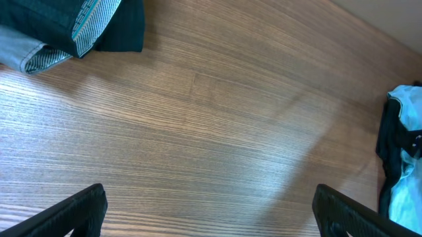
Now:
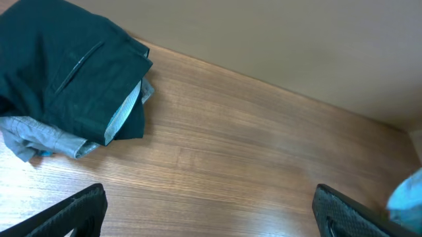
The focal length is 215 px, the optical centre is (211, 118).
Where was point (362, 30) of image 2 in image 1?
out of view
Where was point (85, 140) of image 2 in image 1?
[42, 44]
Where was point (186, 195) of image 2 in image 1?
[201, 137]
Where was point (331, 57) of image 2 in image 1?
out of view
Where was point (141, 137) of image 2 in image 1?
[139, 51]
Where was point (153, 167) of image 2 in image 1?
[157, 97]
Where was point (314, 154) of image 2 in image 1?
[359, 98]
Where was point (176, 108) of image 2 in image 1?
[191, 14]
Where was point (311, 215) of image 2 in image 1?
[343, 170]
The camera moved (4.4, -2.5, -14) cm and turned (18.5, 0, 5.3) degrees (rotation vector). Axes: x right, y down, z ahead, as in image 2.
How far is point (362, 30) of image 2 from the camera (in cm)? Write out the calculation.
Same point in image 1: out of view, so can't triangulate
Depth ≈ 49.4 cm
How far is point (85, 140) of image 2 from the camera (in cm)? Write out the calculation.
Same point in image 1: (42, 44)
Lens distortion: small
With the camera's turn undone = (42, 44) rotated by (-18.5, 0, -5.3) degrees = (47, 131)
Disparity in x = 47 - 85 = -38 px
Pixels from centre = 47 - 211 = -164 px
Depth = (focal length * move right - pixels from centre * move ahead) / disparity = (215 * 4.4 - (-164) * (-14)) / (-38) = (946 - 2296) / (-38) = -1350 / (-38) = 35.5 cm
